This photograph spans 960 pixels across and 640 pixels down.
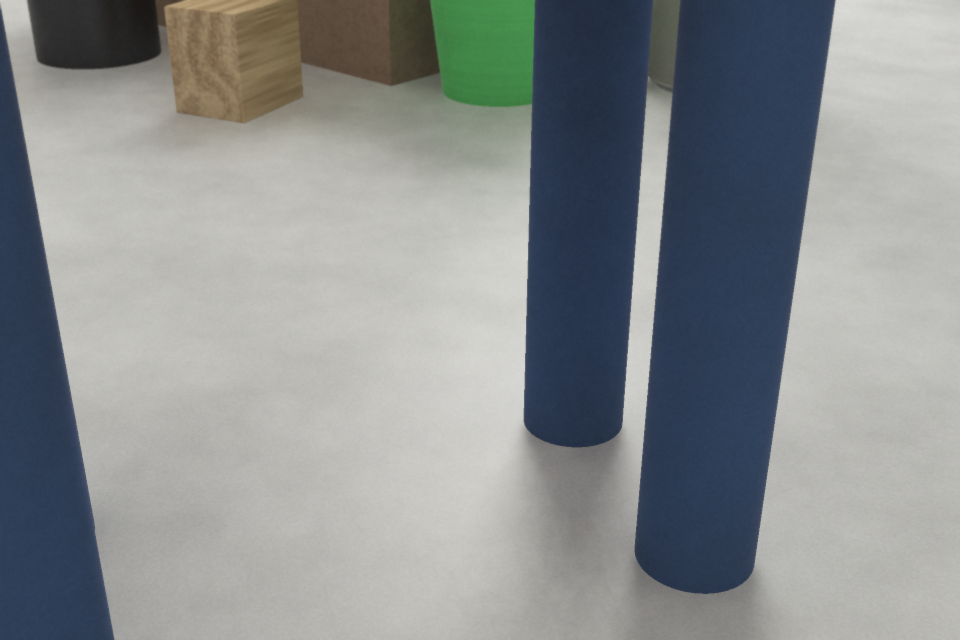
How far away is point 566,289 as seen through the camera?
28.9cm

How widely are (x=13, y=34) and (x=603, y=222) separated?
58.7 cm

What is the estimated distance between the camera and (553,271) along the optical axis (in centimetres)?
28.9

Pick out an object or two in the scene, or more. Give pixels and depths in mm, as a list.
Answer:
- block (234, 57): 555 mm

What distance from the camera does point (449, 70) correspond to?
600mm

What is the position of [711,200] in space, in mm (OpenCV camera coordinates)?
(44, -23, 217)

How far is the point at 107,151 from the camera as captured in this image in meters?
0.530

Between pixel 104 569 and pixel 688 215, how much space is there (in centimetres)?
15.5

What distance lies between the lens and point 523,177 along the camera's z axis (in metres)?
0.502

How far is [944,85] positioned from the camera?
0.641m

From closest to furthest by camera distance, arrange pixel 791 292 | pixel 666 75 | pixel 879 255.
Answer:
pixel 791 292 < pixel 879 255 < pixel 666 75

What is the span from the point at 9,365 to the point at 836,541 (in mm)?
192

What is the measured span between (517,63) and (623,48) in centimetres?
33.1

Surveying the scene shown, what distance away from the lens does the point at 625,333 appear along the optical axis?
302 mm

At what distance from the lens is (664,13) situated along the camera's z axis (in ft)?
1.997

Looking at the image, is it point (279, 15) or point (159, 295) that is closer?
point (159, 295)

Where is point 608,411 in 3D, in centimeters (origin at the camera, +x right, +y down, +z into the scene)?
(3.5, 2.5, 30.8)

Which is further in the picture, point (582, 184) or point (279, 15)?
point (279, 15)
